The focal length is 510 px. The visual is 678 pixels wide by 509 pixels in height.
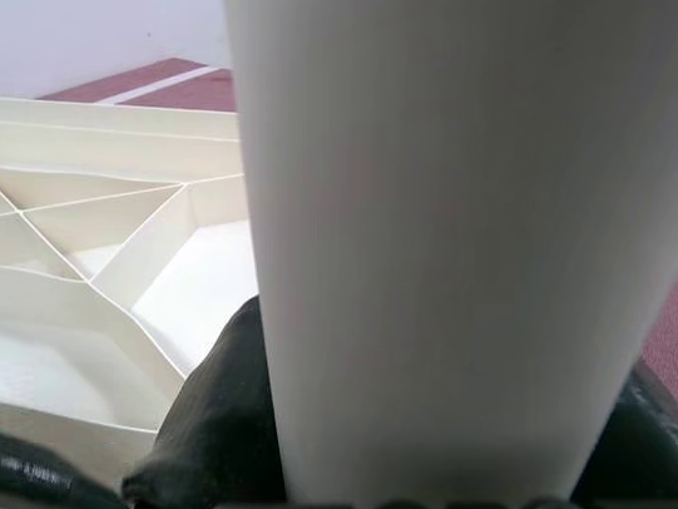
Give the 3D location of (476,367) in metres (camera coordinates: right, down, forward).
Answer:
(0.017, 0.014, 0.061)

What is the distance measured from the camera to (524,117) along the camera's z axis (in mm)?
47

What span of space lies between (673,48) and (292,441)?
6.0 centimetres

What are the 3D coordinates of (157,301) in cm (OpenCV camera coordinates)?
(-9.5, 2.5, 26.6)

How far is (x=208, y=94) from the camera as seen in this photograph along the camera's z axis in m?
0.573

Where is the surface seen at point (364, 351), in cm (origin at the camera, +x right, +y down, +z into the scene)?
(0.3, 1.2, 6.3)

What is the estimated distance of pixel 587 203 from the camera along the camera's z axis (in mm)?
50

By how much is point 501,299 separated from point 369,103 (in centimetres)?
2.6

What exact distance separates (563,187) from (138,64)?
72.9cm

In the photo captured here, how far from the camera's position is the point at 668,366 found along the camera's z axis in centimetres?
24.8

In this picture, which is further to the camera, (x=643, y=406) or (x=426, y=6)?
(x=643, y=406)

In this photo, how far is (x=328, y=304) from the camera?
61 millimetres

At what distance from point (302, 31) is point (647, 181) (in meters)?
0.037

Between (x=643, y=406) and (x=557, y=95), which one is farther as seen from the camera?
(x=643, y=406)

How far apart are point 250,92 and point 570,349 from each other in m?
0.048

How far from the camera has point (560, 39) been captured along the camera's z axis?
0.043 metres

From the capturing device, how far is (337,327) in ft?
0.204

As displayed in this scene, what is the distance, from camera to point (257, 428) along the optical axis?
6.4cm

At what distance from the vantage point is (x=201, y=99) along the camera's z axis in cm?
55.9
